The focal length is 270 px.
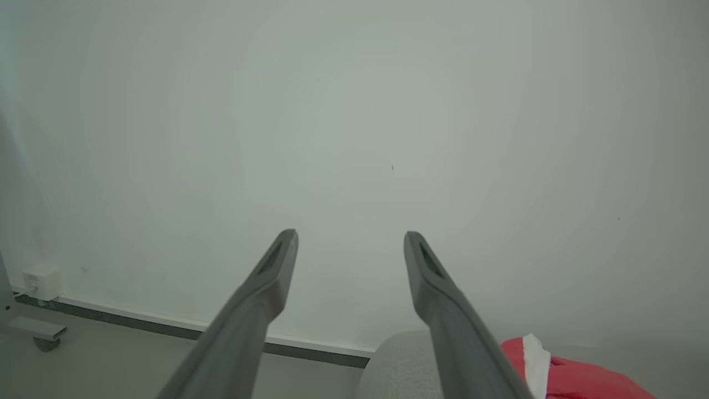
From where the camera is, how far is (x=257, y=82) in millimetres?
598

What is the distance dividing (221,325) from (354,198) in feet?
1.94

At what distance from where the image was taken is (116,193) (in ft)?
2.32

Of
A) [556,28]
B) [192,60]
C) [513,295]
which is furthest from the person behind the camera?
[513,295]

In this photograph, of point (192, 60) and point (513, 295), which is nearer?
point (192, 60)

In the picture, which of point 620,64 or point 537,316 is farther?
point 537,316

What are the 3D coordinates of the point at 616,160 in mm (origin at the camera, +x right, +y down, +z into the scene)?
(580, -132, 573)

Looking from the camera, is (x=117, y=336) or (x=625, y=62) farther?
(x=117, y=336)

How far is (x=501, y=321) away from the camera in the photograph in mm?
716

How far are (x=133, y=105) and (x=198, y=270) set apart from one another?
447 mm

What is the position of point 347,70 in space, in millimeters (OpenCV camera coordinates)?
(-15, -320, 574)

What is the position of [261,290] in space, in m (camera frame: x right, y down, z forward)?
(-0.027, 0.021, 0.080)

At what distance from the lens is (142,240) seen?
2.432 ft

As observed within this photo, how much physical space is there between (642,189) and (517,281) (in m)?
0.34

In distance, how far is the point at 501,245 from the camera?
0.66 metres

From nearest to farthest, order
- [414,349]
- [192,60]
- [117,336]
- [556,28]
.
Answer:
[414,349]
[556,28]
[192,60]
[117,336]

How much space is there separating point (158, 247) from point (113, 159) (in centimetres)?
25.5

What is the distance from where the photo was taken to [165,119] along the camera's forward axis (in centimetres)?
63.9

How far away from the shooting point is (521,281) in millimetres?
676

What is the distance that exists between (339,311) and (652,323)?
84.9 cm

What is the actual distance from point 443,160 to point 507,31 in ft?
0.91

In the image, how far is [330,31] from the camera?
0.56 m

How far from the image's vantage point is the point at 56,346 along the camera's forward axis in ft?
2.34
